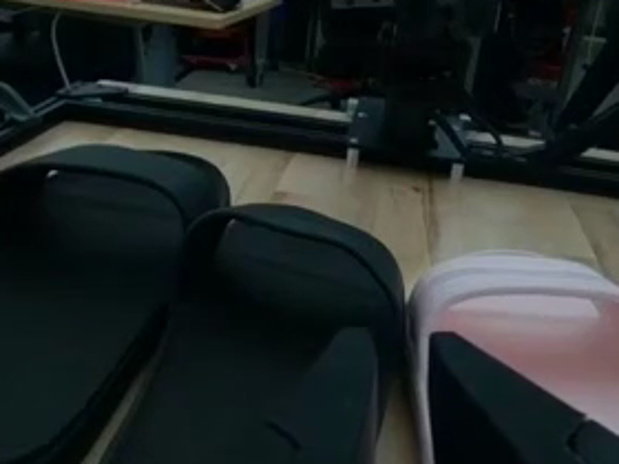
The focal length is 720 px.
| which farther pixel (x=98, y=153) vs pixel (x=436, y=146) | pixel (x=436, y=146) |
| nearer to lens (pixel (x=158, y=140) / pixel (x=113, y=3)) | pixel (x=158, y=140) |
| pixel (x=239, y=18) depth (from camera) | 209.4 centimeters |
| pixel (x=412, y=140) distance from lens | 73.6 centimeters |
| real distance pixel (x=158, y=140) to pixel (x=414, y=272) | 34.1 centimeters |
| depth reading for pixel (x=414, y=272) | 52.7 centimeters |
